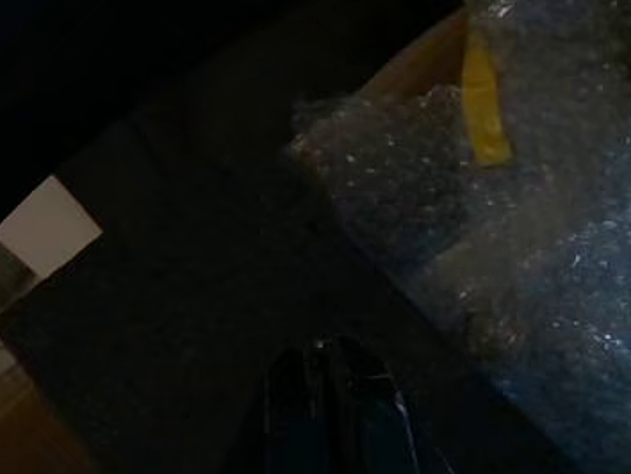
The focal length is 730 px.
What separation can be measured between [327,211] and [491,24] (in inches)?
4.57

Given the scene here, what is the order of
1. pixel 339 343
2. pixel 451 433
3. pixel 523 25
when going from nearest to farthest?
pixel 339 343 → pixel 451 433 → pixel 523 25

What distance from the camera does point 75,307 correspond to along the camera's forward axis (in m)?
0.298

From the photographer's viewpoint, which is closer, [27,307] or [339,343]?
[339,343]

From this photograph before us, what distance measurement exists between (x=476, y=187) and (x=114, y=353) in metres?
0.173

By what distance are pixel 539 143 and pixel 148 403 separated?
205 millimetres

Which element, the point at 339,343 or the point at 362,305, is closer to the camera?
the point at 339,343

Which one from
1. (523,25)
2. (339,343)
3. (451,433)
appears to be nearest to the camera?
(339,343)

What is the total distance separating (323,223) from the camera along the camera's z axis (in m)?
0.303

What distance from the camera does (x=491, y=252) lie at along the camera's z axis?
31.5 cm

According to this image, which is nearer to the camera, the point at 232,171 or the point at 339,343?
the point at 339,343

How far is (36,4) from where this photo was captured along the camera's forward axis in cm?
35.7

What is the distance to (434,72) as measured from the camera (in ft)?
1.155

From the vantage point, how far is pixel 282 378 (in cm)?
9.2

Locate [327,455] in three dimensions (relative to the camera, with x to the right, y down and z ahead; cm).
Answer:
(0.1, 2.4, 8.1)

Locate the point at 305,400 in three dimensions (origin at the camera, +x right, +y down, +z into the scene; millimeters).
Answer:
(-1, 20, 88)

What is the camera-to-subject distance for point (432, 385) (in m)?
0.267

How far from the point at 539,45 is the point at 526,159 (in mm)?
51

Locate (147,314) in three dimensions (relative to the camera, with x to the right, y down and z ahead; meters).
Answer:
(-0.069, 0.031, 0.294)

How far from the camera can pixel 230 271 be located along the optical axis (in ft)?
0.975

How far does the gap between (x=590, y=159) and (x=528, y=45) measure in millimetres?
58

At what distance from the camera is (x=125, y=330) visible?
29.2cm

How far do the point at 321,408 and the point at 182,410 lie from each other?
20.1 centimetres
